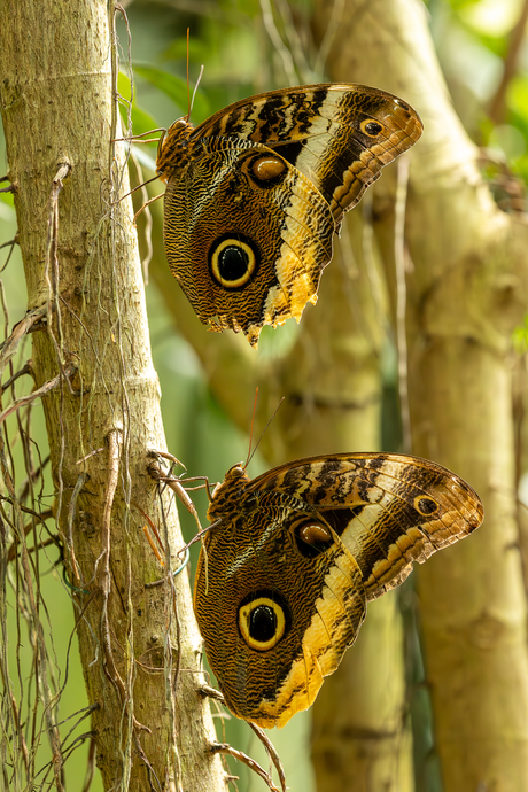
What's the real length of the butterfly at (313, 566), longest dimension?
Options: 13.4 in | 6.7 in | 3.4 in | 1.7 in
3.4 in
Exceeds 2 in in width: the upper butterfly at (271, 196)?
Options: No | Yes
Yes
